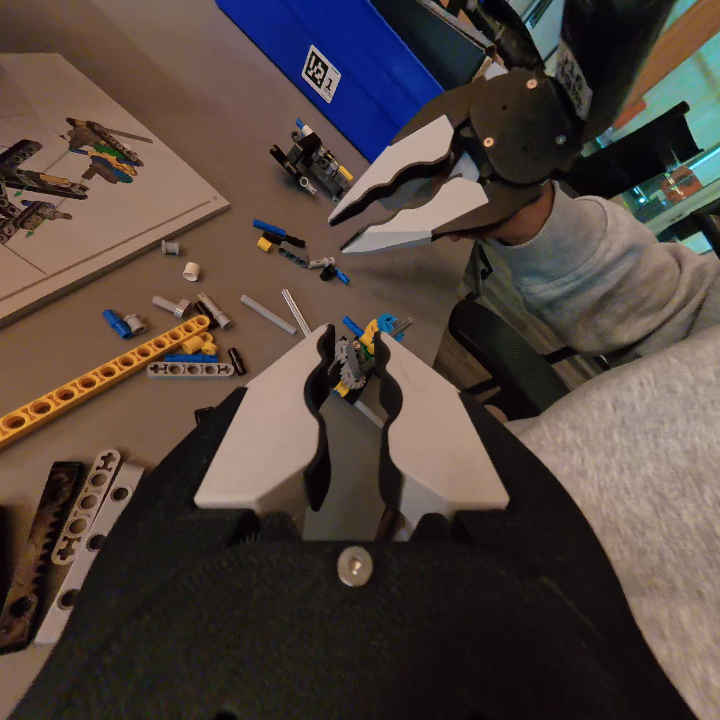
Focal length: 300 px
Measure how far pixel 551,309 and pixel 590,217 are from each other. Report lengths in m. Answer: 0.089 metres
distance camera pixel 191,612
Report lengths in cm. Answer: 4.5 centimetres
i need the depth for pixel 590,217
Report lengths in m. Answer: 0.247 metres
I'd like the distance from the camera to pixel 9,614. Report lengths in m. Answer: 0.093 metres
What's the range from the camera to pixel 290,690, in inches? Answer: 1.5 inches
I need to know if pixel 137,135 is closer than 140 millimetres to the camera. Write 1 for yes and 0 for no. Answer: 0
